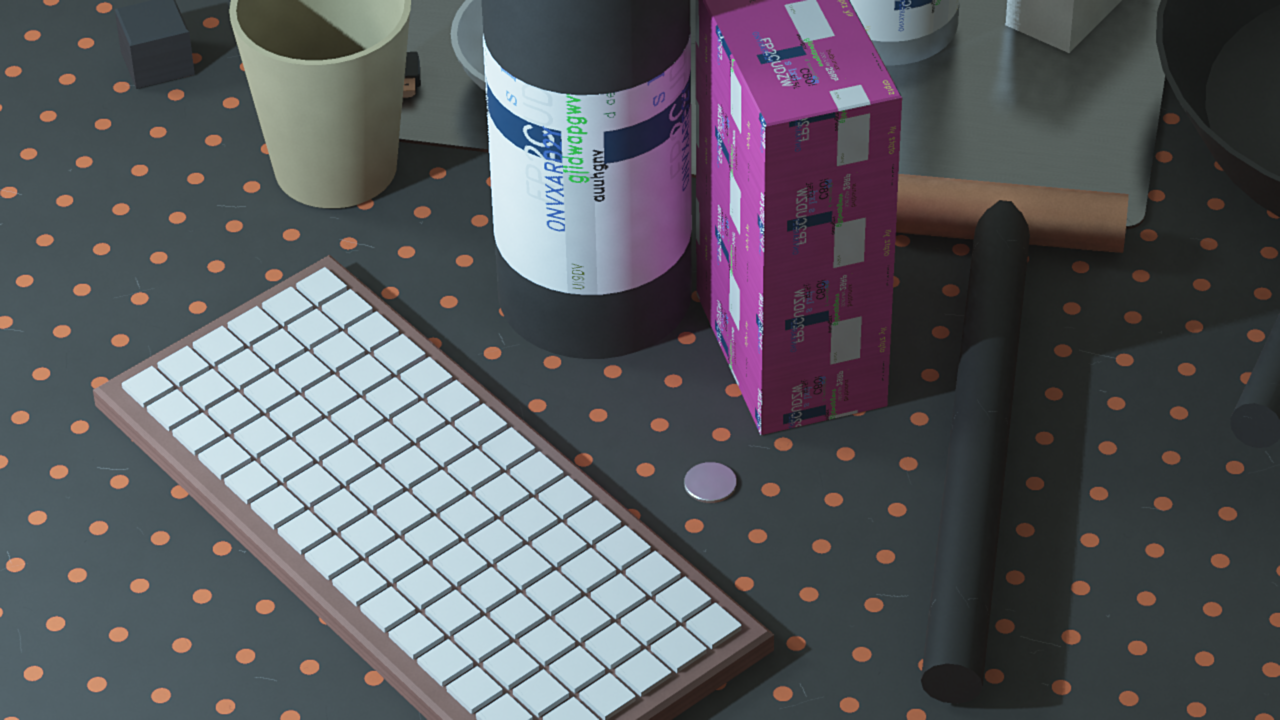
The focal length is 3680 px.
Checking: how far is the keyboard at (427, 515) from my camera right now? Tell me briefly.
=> Depth: 5.1ft.
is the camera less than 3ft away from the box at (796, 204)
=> no
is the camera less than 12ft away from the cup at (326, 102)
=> yes
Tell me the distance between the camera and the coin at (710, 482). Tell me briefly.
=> It's about 5.2ft away.
